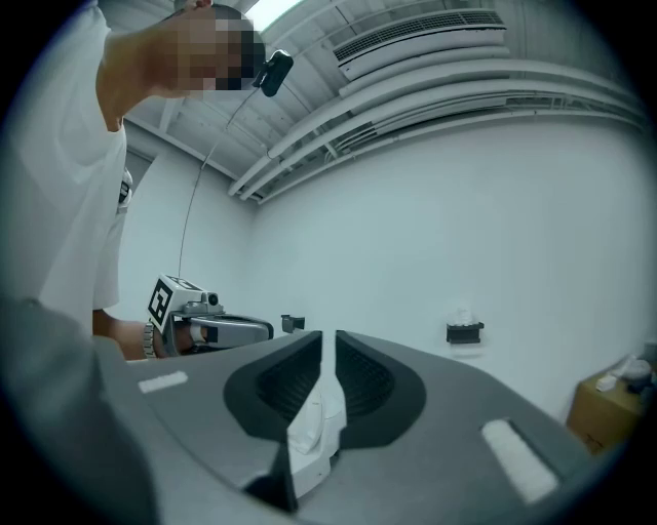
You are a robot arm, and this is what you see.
**Question:** I need the actual distance from the spot at pixel (198, 202) to the spot at pixel (372, 157), not the on-screen one. (in feet)
**Answer:** About 7.1 ft

**Question:** Tell me the distance between the camera and the spot at pixel (364, 321). (in feet)
**Answer:** About 3.2 ft

**Question:** How far away from the viewer does the spot at pixel (244, 299) sit? (in feet)
**Answer:** About 6.2 ft

**Question:** Range to the spot at pixel (400, 292)? (in feet)
**Answer:** About 3.0 ft

**Question:** Tell me the distance between the camera and the spot at pixel (301, 230). (in feet)
**Answer:** About 5.2 ft

**Question:** From this vantage point, how far off is the spot at pixel (198, 202)? (in feet)
**Answer:** About 5.3 ft

